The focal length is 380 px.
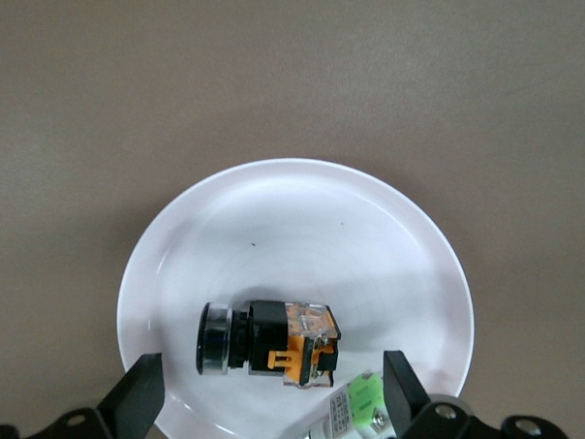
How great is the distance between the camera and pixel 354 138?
0.629 feet

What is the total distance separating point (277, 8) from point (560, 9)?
13.4 cm

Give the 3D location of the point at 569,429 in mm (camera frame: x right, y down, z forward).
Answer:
(160, 122, 212)

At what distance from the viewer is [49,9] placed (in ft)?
0.62

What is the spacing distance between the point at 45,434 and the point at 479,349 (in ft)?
0.67

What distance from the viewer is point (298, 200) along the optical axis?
0.19 metres

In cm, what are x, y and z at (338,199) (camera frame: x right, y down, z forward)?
(2.3, -1.0, 19.1)

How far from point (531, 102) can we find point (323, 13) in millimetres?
111

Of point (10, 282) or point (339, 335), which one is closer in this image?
point (339, 335)

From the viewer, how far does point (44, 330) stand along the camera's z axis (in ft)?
0.73

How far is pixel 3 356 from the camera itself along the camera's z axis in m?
0.23

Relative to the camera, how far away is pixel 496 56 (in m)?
0.18

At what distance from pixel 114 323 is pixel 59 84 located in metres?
0.13

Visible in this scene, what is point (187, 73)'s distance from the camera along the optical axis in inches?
7.51

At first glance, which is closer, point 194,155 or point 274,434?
point 194,155

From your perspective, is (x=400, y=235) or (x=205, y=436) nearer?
(x=400, y=235)

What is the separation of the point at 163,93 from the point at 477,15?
6.26 inches

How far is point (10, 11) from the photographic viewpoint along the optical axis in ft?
0.62

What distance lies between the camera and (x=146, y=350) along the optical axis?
209 millimetres

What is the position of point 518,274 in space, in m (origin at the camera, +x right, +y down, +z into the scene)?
(0.122, 0.030, 0.198)

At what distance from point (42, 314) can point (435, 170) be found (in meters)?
0.24
